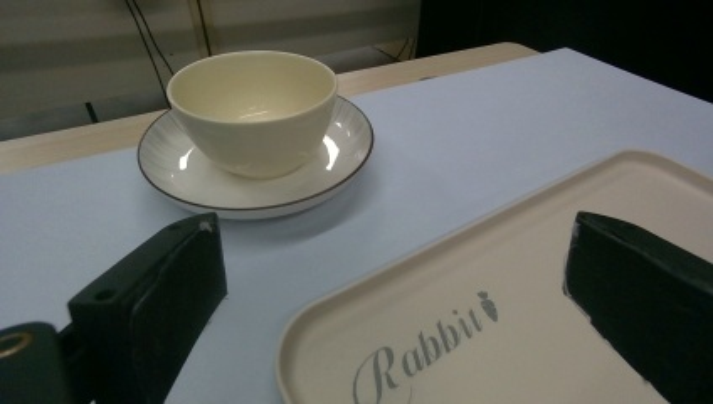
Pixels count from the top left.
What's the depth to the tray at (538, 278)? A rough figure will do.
Approx. 237 mm
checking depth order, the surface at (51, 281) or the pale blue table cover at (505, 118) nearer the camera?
The surface at (51, 281)
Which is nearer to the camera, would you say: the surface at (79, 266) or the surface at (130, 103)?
The surface at (79, 266)
